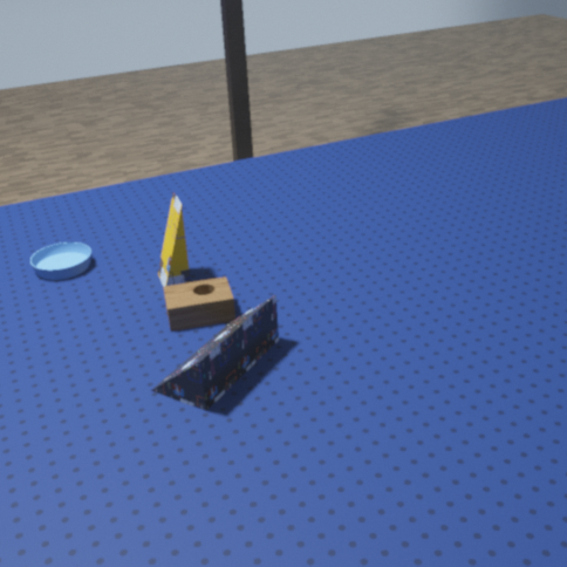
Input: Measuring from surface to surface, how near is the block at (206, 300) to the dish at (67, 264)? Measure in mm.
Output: 149
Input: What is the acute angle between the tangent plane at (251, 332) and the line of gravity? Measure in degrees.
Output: 0
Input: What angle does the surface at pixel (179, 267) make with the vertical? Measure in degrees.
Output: 0
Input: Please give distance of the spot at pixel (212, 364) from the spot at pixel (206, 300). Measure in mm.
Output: 139
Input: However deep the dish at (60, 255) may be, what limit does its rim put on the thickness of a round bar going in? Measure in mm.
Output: 73
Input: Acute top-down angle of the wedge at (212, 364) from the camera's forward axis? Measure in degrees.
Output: 33
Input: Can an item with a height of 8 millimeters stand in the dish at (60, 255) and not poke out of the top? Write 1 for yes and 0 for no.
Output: 1
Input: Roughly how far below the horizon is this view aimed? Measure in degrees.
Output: 30
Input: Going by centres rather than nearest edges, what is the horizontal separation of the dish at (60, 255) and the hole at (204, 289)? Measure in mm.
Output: 233
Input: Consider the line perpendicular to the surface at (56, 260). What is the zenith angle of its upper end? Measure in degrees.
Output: 1
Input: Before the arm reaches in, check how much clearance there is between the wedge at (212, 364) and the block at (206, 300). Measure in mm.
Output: 5
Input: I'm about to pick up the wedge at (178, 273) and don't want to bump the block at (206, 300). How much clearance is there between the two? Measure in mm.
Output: 42
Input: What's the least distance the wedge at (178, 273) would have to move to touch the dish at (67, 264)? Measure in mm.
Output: 93
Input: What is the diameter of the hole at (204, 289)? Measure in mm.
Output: 25
